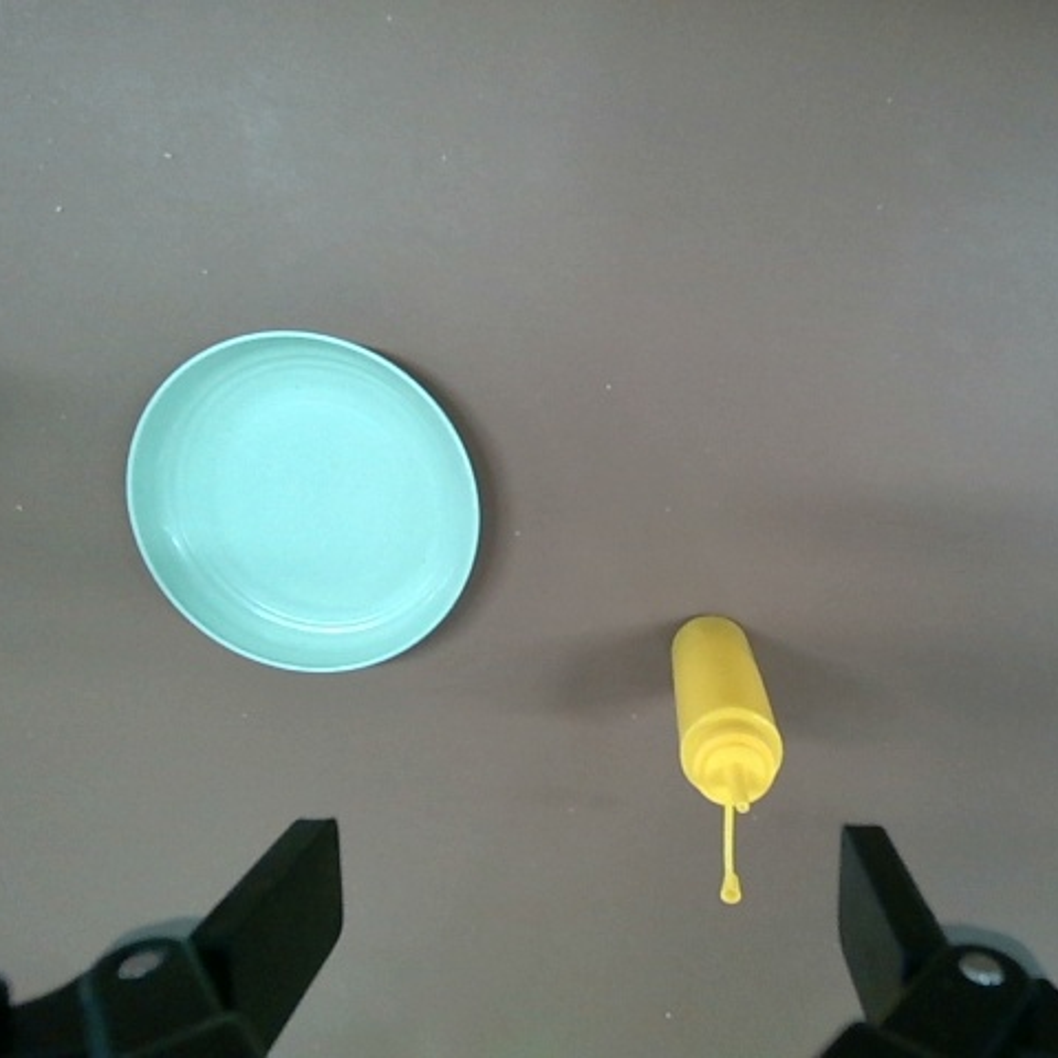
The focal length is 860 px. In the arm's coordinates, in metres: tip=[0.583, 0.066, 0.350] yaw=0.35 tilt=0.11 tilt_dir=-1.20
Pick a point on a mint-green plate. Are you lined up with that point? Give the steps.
Mint-green plate: pixel (307, 519)
Where the gripper would land: (627, 497)
Error right in the image ≈ -0.190 m
Error up in the image ≈ -0.010 m
Image right, in the arm's axes = (cos(yaw), sin(yaw)) = (cos(0.35), sin(0.35)) = (0.939, 0.343)
Image up, in the arm's axes = (-sin(yaw), cos(yaw)) = (-0.343, 0.939)
Move = error right × image right + error up × image up = -0.190 × (0.939, 0.343) + (-0.010) × (-0.343, 0.939) = (-0.175, -0.075) m
Target = tip + move = (0.583, 0.066) + (-0.175, -0.075) = (0.408, -0.009) m
Distance to move = √((-0.175)² + (-0.075)²) = 0.190 m
Lined up (within 0.02 m)? 0.190 ≥ 0.02, so no
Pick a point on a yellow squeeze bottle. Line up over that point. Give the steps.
Yellow squeeze bottle: pixel (728, 732)
Where the gripper would land: (627, 497)
Error right in the image ≈ 0.046 m
Error up in the image ≈ -0.081 m
Image right, in the arm's axes = (cos(yaw), sin(yaw)) = (cos(0.35), sin(0.35)) = (0.939, 0.343)
Image up, in the arm's axes = (-sin(yaw), cos(yaw)) = (-0.343, 0.939)
Move = error right × image right + error up × image up = 0.046 × (0.939, 0.343) + (-0.081) × (-0.343, 0.939) = (0.071, -0.060) m
Target = tip + move = (0.583, 0.066) + (0.071, -0.060) = (0.654, 0.006) m
Distance to move = √(0.071² + (-0.060)²) = 0.093 m
Lined up already (within 0.02 m)? 0.093 ≥ 0.02, so no
